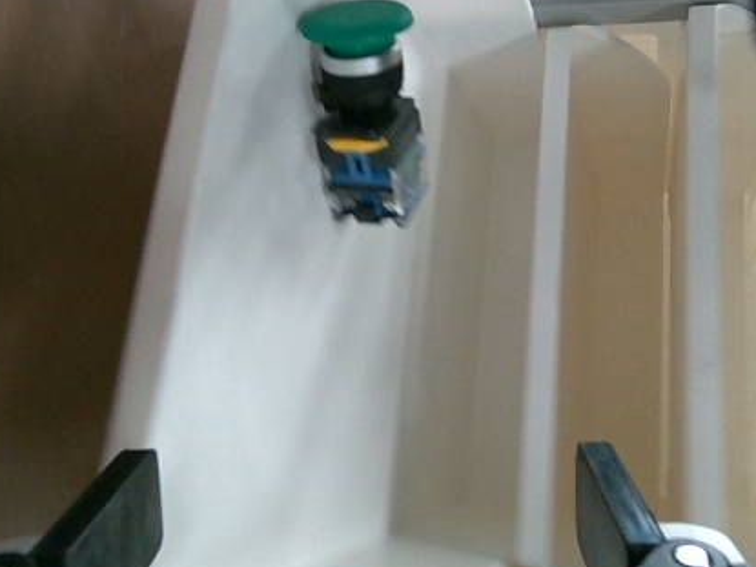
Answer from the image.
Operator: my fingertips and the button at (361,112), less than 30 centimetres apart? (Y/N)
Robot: Y
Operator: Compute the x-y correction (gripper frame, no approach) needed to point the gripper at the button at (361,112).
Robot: left 1.0 centimetres, then up 8.3 centimetres
